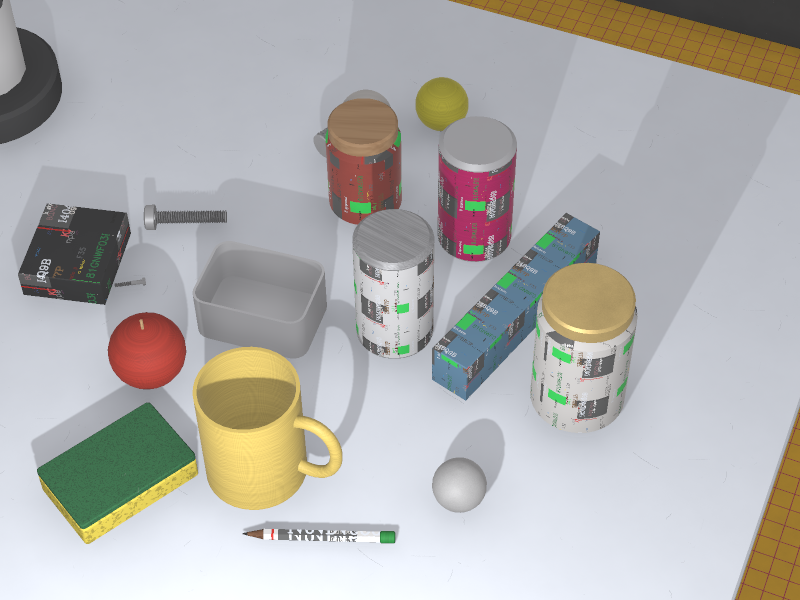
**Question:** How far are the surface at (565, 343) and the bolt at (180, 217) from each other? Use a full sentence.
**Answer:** Measured point to point, the surface at (565, 343) and the bolt at (180, 217) are 0.4 meters apart.

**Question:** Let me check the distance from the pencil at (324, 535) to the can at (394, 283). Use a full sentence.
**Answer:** Taking depth into account, the pencil at (324, 535) and the can at (394, 283) are 0.2 meters apart.

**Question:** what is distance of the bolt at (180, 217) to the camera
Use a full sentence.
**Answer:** The camera sees the bolt at (180, 217) at a depth of 1.5 meters.

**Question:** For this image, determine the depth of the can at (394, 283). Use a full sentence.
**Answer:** The can at (394, 283) sits 1.3 meters from the camera.

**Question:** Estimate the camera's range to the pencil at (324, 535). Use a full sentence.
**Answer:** The depth at the pencil at (324, 535) is 1.3 meters.

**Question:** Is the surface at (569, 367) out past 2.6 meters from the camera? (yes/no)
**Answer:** no

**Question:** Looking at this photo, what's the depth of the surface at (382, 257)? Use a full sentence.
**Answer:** From the lens, the surface at (382, 257) is about 1.3 meters away.

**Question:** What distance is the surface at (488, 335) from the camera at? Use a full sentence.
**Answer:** The camera is separated from the surface at (488, 335) by 1.4 meters.

